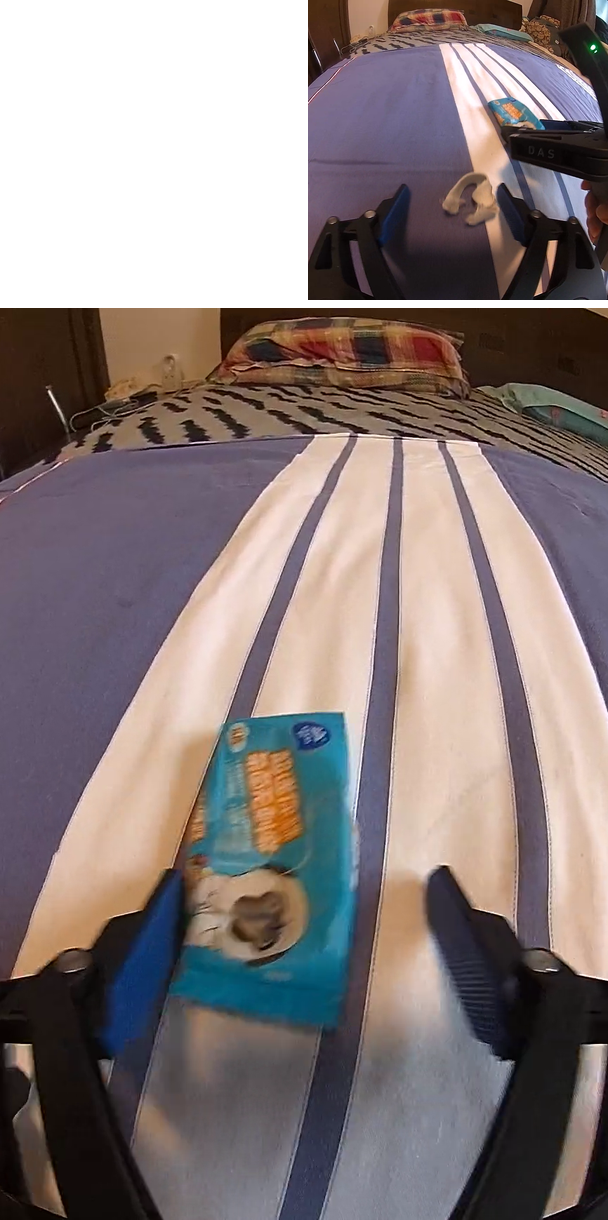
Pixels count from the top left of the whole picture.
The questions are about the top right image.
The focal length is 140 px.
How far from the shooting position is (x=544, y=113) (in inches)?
8.01

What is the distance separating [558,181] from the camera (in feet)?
0.43

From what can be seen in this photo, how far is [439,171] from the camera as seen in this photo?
0.13 meters

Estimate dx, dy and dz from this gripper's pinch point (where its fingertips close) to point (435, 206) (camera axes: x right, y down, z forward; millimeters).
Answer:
(-15, 13, -20)

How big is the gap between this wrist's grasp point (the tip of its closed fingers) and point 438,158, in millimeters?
32

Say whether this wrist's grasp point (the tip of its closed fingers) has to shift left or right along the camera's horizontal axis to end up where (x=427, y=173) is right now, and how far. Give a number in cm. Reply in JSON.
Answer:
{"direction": "left", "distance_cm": 2.5}

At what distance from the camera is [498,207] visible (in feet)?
0.37

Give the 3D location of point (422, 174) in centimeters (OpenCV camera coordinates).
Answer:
(-3.3, 2.2, 12.8)

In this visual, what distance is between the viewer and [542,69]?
14.95 inches

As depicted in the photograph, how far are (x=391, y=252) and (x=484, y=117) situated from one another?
186 millimetres

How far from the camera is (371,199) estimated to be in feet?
0.35

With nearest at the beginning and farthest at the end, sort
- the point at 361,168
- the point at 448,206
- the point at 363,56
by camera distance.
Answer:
1. the point at 448,206
2. the point at 361,168
3. the point at 363,56

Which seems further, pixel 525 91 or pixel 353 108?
pixel 525 91

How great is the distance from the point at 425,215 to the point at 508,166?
0.09 m

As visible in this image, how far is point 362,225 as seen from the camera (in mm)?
58

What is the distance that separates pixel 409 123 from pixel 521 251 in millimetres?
184

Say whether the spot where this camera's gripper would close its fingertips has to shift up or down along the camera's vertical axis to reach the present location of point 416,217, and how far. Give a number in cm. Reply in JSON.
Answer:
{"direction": "down", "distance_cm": 2.1}

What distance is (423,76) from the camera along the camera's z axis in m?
0.25

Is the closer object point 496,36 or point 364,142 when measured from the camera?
point 364,142

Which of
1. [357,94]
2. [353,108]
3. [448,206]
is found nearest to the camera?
[448,206]

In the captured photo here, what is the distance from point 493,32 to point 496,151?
126.1cm

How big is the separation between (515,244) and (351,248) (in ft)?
0.47

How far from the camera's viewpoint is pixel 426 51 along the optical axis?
392 millimetres

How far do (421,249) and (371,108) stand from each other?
0.658 feet

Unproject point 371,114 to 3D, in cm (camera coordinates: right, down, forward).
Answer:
(-12.6, -5.2, 17.5)

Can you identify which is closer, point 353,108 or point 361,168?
point 361,168

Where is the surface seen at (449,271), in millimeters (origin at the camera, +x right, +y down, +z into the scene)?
(-6, 92, 79)
